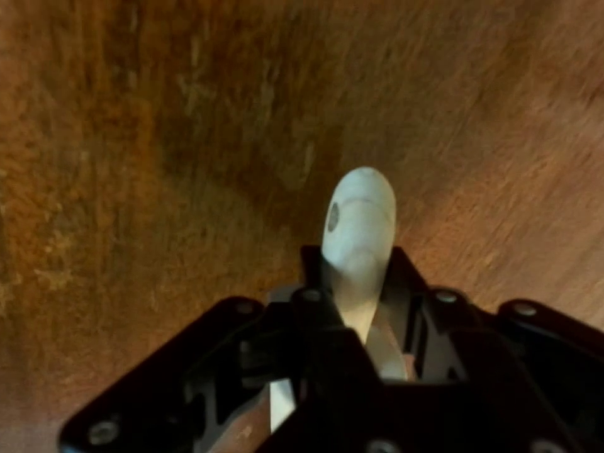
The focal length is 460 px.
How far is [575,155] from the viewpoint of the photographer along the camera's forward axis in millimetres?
206

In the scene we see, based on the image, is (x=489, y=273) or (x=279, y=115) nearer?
(x=279, y=115)

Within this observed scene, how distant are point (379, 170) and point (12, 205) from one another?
0.120 meters

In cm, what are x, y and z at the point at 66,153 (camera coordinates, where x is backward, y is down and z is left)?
(-12.2, -2.0, 6.5)

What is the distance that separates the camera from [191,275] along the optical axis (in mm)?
171

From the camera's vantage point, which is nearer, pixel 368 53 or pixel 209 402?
pixel 209 402

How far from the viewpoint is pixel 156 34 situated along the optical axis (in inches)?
4.39

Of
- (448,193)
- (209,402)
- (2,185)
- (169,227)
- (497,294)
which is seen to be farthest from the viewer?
(497,294)

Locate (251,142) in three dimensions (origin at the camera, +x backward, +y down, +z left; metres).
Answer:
(-0.142, -0.026, 0.016)

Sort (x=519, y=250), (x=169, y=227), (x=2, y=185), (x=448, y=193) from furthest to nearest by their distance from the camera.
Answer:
1. (x=519, y=250)
2. (x=448, y=193)
3. (x=169, y=227)
4. (x=2, y=185)

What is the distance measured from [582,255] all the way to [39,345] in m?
0.278

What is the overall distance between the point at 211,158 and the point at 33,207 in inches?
2.11

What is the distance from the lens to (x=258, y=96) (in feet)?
0.435

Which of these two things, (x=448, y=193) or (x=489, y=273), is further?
(x=489, y=273)

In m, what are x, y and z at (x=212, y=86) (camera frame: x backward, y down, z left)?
(-0.126, -0.039, 0.025)

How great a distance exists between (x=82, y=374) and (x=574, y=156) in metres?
0.228

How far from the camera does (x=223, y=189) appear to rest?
15.0 centimetres

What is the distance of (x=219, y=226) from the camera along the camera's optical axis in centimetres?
16.0

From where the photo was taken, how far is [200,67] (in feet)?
0.397

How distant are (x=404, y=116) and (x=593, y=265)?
19.8 cm

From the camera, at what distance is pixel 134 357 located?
191 mm

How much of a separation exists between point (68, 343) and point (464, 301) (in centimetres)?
14.2

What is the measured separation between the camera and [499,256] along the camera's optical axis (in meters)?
0.241
